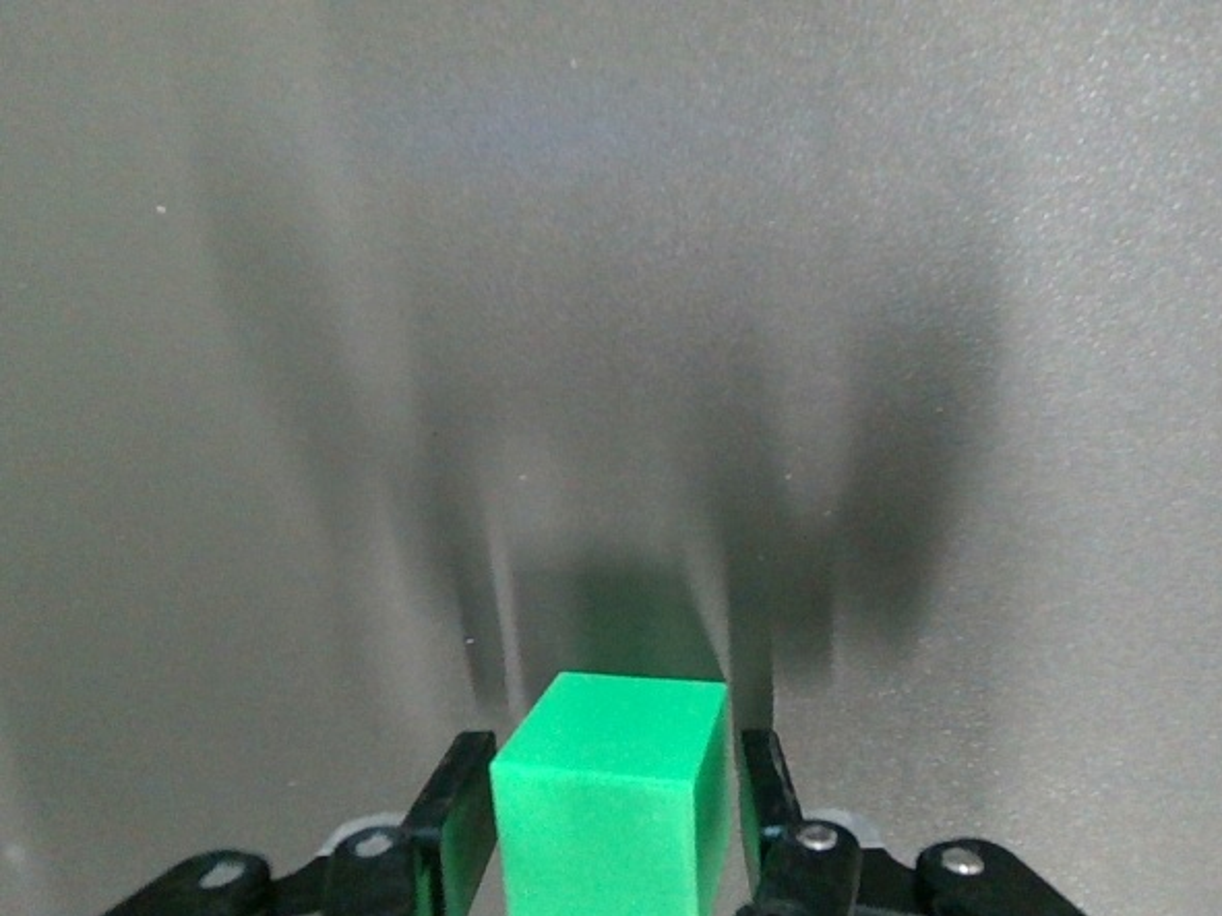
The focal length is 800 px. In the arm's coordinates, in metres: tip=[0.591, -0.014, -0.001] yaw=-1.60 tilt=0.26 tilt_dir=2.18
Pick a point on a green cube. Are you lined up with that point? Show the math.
Green cube: at (613, 811)
Spot straight below the gripper: (617, 808)
Gap right in the image ~ 0.007 m
Gap up in the image ~ 0.020 m
Image right, in the arm's axes = (cos(yaw), sin(yaw)) = (cos(-1.60), sin(-1.60)) = (-0.029, -1.000)
Image up, in the arm's axes = (-sin(yaw), cos(yaw)) = (1.000, -0.029)
Move = gap right * image right + gap up * image up = 0.007 * (-0.029, -1.000) + 0.020 * (1.000, -0.029) = (0.020, -0.008) m
New position = tip + move = (0.591, -0.014) + (0.020, -0.008) = (0.611, -0.022) m
Distance to move = sqrt(0.020**2 + (-0.008)**2) = 0.022 m
Lined up (within 0.02 m)? 0.022 >= 0.02, so no
